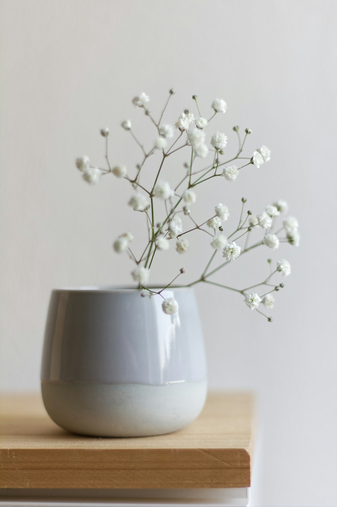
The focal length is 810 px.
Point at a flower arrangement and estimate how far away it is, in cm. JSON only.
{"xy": [187, 199], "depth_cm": 42.9}
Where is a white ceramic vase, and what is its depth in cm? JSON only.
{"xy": [123, 362], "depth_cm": 44.2}
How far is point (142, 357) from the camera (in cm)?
44.5
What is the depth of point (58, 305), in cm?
46.0
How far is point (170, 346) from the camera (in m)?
0.454
